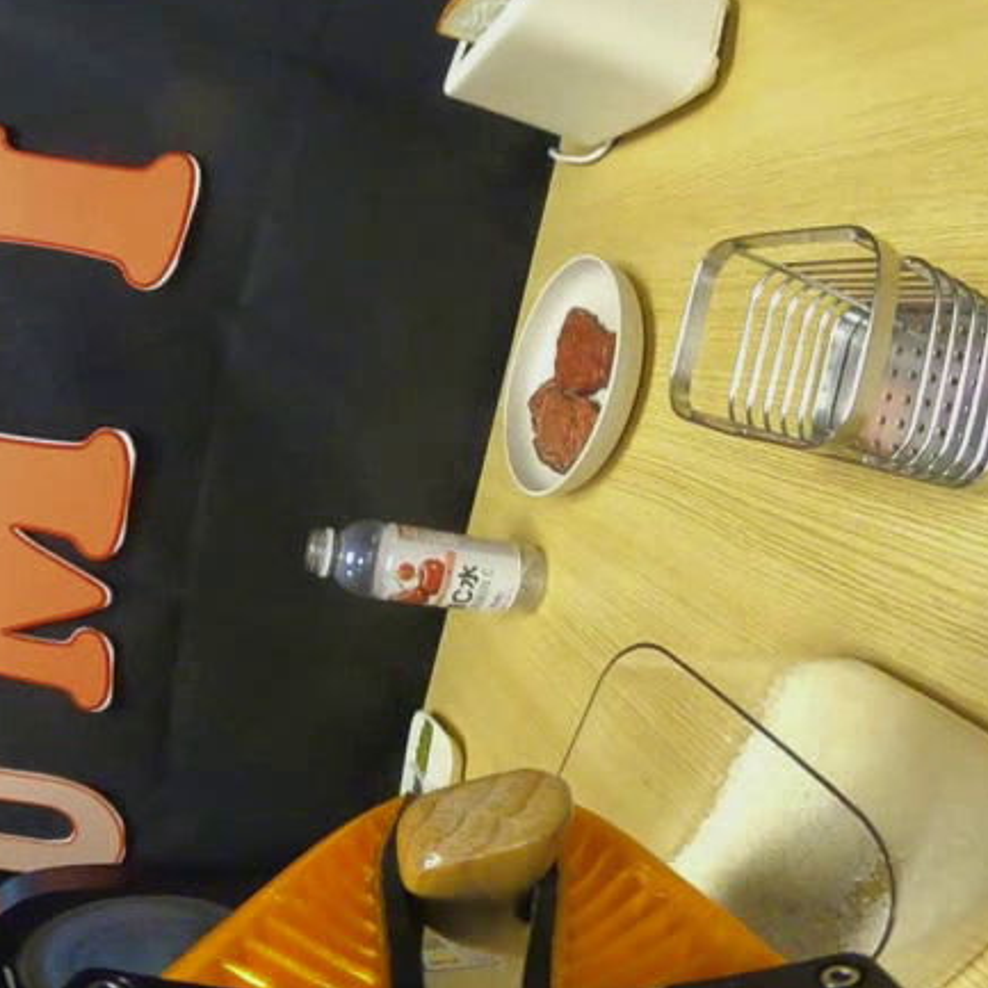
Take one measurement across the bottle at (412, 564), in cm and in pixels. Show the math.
Actual size ≈ 18.7 cm
Endpoints: (306, 550), (541, 583)
Apparent size = √((541 − 306)² + (583 − 550)²) = 237 px
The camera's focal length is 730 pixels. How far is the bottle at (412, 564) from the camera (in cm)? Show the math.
Distance from the camera = focal length × actual size / apparent size = 730 × 18.7 / 237 = 57.6 cm
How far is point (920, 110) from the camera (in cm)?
24.2
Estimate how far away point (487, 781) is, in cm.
11.9
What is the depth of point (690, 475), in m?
0.408
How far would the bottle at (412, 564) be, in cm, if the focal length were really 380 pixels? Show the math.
Distance from the camera = focal length × actual size / apparent size = 380 × 18.7 / 237 = 30.0 cm
